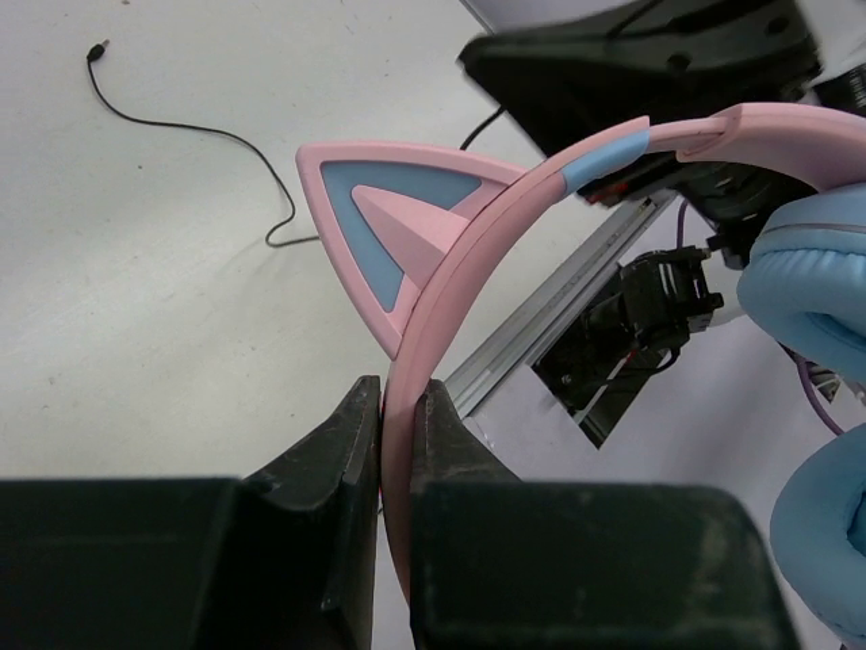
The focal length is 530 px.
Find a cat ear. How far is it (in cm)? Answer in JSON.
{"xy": [393, 206], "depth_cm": 12.1}
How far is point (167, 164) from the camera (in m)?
0.471
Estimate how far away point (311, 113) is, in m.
0.551
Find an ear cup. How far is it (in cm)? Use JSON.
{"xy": [801, 290], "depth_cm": 13.7}
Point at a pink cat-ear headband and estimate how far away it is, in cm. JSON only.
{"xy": [416, 220], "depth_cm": 12.1}
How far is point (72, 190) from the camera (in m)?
0.432
